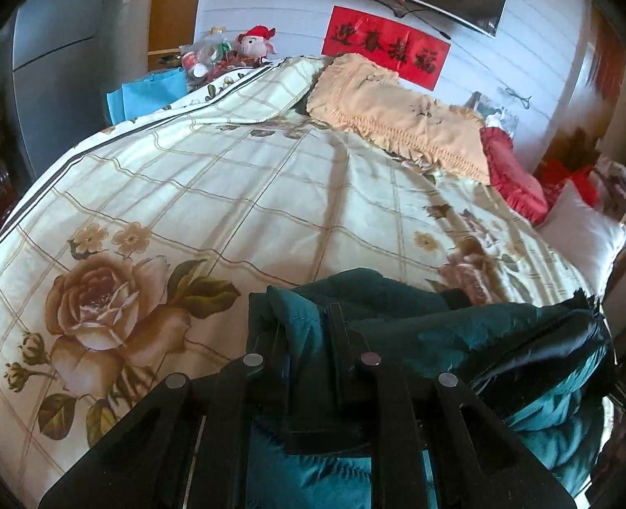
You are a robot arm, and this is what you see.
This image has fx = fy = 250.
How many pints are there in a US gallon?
There are 8 pints in a US gallon.

Looking at this photo, is the point @ (398, 115) farther from the camera than the cream floral quilt @ (238, 197)?
Yes

From this vantage point, how far off is pixel (117, 308)? (Unit: centimeters) Round it.
19 centimeters

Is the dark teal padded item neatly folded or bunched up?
Bunched up

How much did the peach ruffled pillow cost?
Can't tell from the photo

Which lies at the greater depth: pixel (486, 258) or pixel (149, 364)?
Pixel (486, 258)

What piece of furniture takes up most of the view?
A bed

